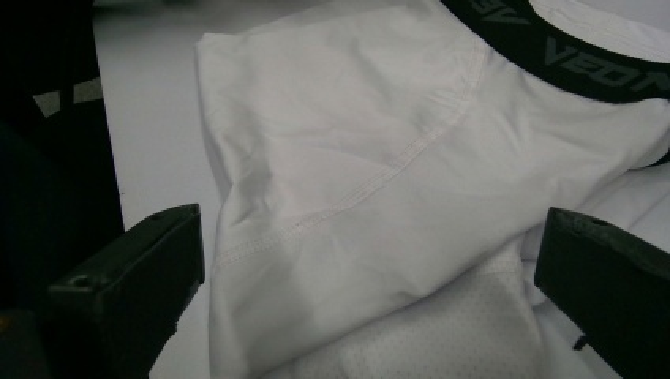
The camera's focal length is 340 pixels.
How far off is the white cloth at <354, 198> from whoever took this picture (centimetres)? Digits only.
15

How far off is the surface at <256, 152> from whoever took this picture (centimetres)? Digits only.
18

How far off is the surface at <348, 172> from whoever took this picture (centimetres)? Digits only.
16

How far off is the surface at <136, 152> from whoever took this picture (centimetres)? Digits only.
19

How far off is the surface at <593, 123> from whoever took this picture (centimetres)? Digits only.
14

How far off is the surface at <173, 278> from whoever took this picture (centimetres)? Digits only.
8

